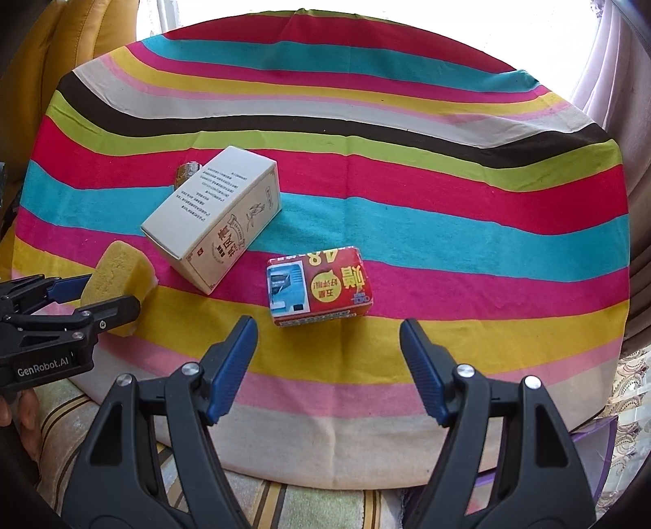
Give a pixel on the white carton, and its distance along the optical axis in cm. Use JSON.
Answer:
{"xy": [215, 220], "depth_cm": 13.7}

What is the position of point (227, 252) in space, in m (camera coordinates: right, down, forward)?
(-0.069, 0.000, 0.161)

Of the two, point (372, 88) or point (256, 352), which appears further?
point (372, 88)

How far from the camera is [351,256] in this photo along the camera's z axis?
0.15 m

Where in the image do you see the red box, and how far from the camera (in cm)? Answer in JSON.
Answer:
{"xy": [320, 291], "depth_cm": 14.0}

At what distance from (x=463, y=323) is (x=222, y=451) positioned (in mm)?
190

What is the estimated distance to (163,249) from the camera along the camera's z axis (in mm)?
125

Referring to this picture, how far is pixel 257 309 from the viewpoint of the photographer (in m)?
0.16

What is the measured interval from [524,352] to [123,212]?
40.9 cm

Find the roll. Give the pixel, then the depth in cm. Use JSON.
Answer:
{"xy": [187, 170], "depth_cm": 19.5}

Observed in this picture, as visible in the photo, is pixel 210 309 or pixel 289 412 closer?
pixel 289 412

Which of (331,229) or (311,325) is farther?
(331,229)

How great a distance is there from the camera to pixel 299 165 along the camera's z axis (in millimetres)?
243

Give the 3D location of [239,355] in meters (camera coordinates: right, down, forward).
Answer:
(-0.036, 0.041, 0.090)

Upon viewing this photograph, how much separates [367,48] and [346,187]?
0.34 meters

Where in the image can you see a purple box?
(590, 448)

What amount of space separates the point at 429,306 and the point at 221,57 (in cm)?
54.3

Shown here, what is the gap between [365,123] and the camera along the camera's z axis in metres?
0.30

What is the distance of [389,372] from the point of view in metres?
0.14

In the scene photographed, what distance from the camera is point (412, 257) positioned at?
7.57 inches

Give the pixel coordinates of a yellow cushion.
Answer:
(48, 73)

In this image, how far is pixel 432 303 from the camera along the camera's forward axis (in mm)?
173
